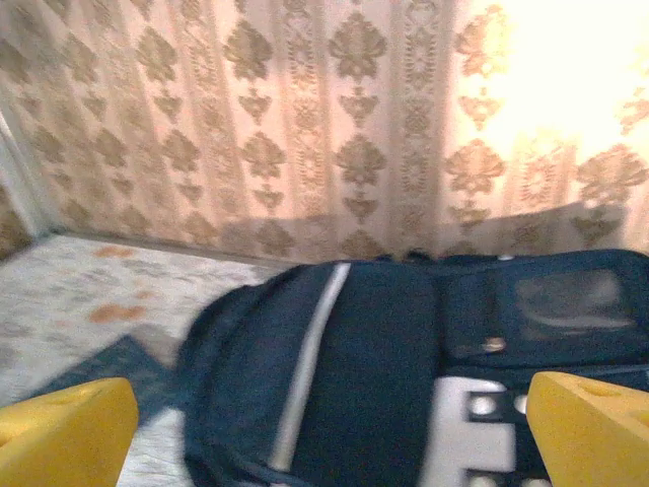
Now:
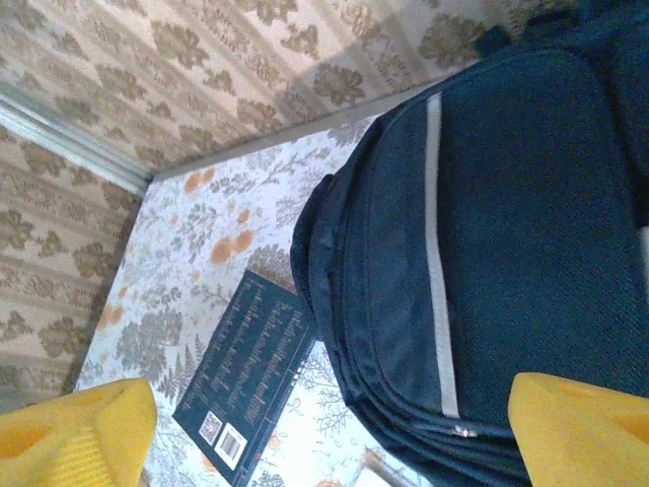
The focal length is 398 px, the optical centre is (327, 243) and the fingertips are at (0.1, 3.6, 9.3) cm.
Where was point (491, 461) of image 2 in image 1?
out of view
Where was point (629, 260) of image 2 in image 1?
[425, 395]
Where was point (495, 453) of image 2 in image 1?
out of view
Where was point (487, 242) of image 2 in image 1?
[349, 358]
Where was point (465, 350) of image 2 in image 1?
[308, 423]
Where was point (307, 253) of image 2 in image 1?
[209, 326]
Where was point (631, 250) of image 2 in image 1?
[427, 390]
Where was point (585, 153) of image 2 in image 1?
[418, 329]
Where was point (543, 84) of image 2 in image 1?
[406, 284]
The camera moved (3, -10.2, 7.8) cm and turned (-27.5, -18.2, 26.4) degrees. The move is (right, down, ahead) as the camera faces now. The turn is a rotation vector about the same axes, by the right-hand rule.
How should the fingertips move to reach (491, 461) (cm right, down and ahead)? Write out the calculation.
Match in image 1: out of view, so can't triangulate
Estimated depth ≈ 22.3 cm
Right of the camera ≈ 9.3 cm
Down from the camera ≈ 12.4 cm
From the fingertips = (right, down, depth) − fingertips = (9.3, 12.4, 22.3) − (0.1, 3.6, 9.3) = (9.2, 8.8, 13.0) cm
Is that point where the fingertips would close? no
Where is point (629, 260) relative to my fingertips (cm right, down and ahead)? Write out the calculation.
Match in image 1: (425, 395)
Lens distortion: small
Without the rotation = (425, 395) rotated by (27.5, 18.2, -26.4) degrees = (589, 112)
Parallax in y = 112 − 260 = -148 px
Pixels from centre = 112 − 243 = -131 px
Depth = (focal length × move down − pixels from centre × move ahead) / parallax = (398 × (-10.2) − (-131) × 7.8) / (-148) = (-4059.6 − (-1021.8)) / (-148) = -3037.8 / (-148) = 20.5 cm
Right of the camera ≈ 15.8 cm
Down from the camera ≈ 0.9 cm
From the fingertips = (right, down, depth) − fingertips = (15.8, 0.9, 20.5) − (0.1, 3.6, 9.3) = (15.7, -2.7, 11.2) cm
Is that point where the fingertips would close? no
